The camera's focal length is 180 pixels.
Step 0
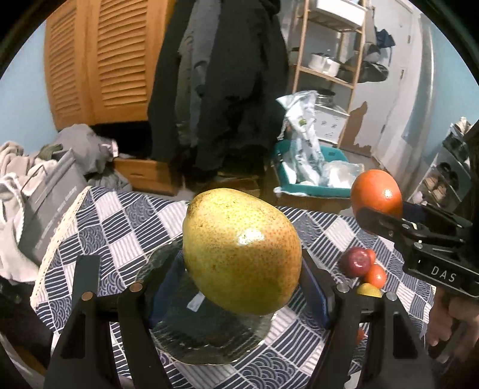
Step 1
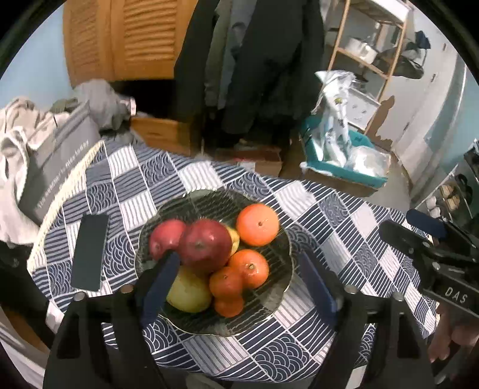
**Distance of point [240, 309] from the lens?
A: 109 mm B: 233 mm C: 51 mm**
B

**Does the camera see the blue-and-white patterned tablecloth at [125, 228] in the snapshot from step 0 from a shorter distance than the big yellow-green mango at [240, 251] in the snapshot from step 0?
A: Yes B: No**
B

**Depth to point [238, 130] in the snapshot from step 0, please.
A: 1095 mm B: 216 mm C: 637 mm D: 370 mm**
C

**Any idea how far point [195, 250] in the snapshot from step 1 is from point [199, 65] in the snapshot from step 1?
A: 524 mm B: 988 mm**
A

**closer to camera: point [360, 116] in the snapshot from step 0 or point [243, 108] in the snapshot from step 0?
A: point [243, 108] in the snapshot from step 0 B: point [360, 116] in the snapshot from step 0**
A

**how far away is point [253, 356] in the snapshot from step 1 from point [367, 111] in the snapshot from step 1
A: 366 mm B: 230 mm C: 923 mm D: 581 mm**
C

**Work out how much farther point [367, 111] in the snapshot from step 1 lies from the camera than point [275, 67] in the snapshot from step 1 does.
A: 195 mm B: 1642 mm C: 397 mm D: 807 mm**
A

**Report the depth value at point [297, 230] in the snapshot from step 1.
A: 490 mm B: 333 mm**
B

